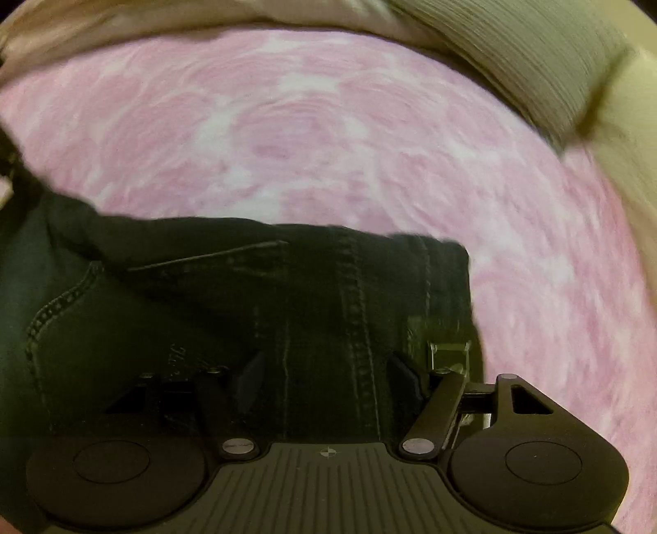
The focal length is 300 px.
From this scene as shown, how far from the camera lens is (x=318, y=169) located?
0.786ft

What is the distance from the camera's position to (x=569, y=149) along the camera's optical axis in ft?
1.123

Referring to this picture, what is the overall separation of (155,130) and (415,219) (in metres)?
0.256

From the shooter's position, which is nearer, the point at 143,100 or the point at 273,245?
the point at 273,245

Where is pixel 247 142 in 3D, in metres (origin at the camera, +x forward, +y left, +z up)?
(0.246, 0.063, 0.123)

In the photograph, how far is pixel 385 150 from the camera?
0.859ft

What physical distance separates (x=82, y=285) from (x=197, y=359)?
0.093m

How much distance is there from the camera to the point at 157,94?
27.1 centimetres

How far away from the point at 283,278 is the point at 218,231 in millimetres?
47

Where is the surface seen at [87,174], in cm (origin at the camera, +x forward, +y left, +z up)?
(21.6, 21.7, 10.3)

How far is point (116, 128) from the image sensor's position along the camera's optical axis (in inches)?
9.62

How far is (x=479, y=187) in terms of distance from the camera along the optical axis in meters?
0.262

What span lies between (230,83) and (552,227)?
0.385 metres

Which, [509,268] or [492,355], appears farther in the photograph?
[509,268]

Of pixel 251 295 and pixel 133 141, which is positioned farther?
pixel 133 141

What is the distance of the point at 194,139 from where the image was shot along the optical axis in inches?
9.58

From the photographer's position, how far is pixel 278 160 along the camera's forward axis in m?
0.240
